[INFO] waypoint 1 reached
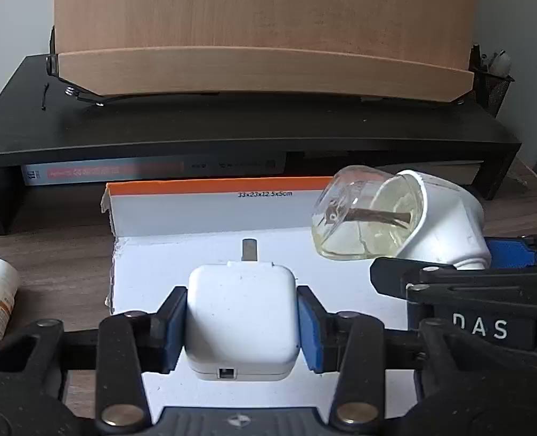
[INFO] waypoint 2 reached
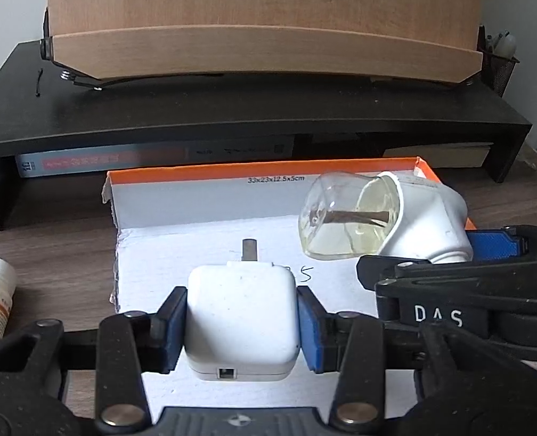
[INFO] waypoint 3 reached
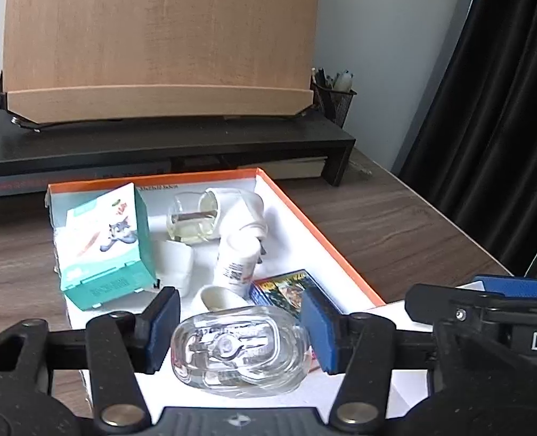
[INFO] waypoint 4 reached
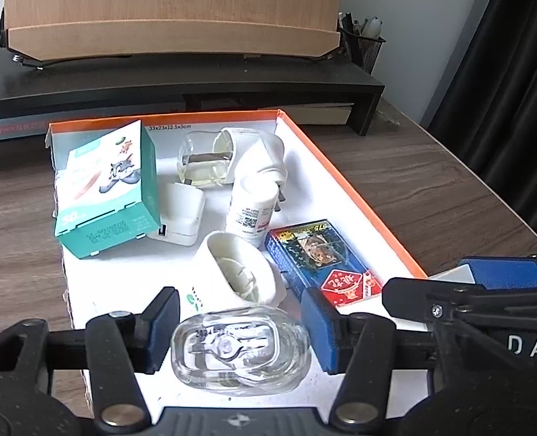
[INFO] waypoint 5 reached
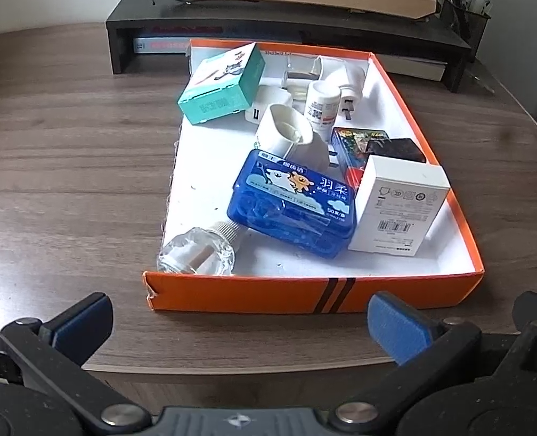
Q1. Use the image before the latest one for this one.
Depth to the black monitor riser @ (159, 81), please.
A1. About 33.3 centimeters

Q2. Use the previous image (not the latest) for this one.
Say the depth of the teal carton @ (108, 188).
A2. About 25.3 centimeters

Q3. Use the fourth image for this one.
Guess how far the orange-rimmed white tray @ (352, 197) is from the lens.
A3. About 31.8 centimeters

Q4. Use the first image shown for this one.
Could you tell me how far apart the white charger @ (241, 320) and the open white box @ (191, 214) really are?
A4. About 15.7 centimeters

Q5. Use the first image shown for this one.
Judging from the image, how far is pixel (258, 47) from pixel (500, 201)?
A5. About 31.1 centimeters

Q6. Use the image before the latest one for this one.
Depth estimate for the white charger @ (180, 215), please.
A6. About 28.0 centimeters

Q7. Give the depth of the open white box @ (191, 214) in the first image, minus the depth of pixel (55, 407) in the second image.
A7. 21.9 centimeters

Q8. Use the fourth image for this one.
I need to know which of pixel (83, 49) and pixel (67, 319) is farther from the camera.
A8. Pixel (83, 49)

